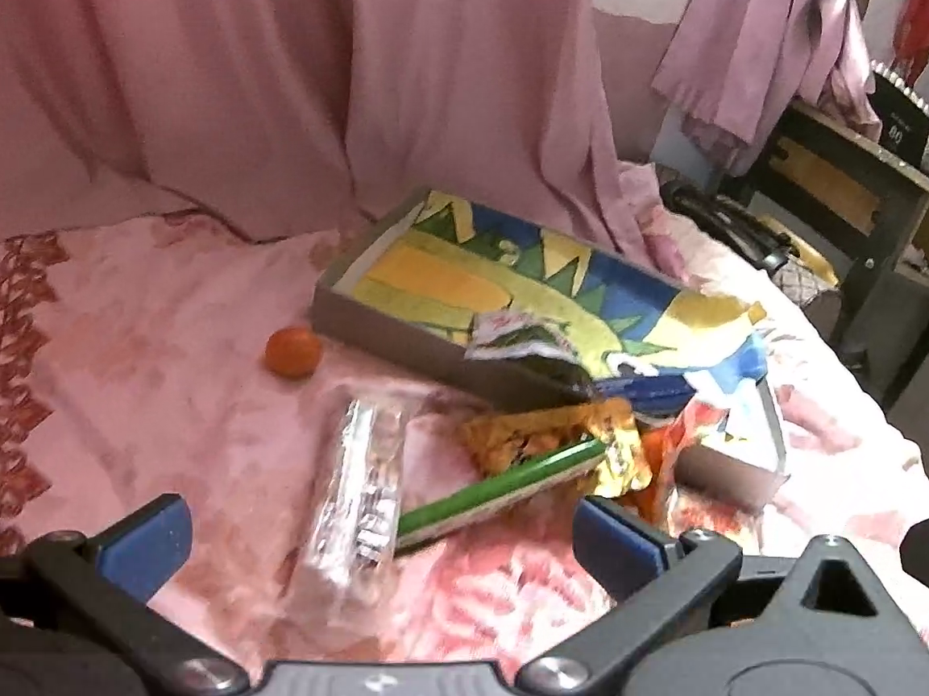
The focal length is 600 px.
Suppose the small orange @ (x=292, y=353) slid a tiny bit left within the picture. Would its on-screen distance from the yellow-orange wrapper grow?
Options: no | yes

yes

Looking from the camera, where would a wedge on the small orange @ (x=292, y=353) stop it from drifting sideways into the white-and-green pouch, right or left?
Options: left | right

right

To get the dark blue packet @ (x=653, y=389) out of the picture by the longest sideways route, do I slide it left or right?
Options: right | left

left

